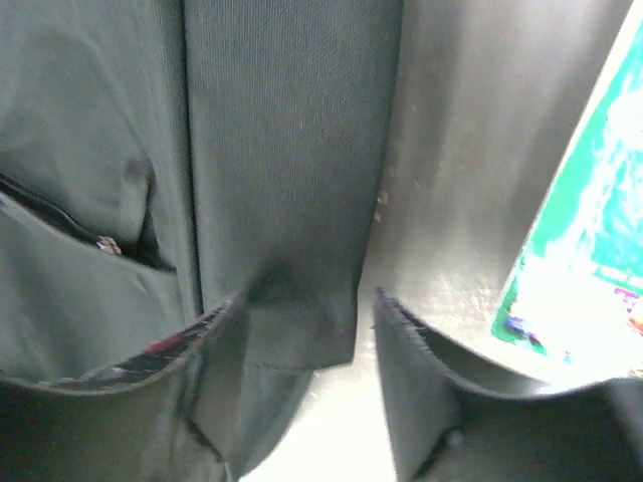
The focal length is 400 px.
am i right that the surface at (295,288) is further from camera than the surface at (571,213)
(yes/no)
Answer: Yes
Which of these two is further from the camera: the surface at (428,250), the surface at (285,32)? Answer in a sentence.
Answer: Between the surface at (285,32) and the surface at (428,250), the one that lies farther from the camera is the surface at (428,250).
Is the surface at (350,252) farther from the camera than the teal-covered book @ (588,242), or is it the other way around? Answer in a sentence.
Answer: Given the surface at (350,252) and the teal-covered book @ (588,242), the farther one from the lens is the surface at (350,252).
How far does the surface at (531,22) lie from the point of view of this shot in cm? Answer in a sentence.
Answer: The camera sees the surface at (531,22) at a depth of 13.8 cm.
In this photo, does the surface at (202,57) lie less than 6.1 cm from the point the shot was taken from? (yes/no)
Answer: No
